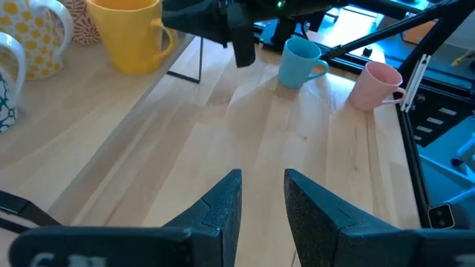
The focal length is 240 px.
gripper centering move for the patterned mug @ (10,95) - 254 mm to the left / 10 mm up
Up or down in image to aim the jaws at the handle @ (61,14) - up
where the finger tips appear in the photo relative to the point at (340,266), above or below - above
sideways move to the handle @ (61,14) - 212 mm to the left
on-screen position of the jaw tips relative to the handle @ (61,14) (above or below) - below
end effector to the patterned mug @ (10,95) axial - 155 mm
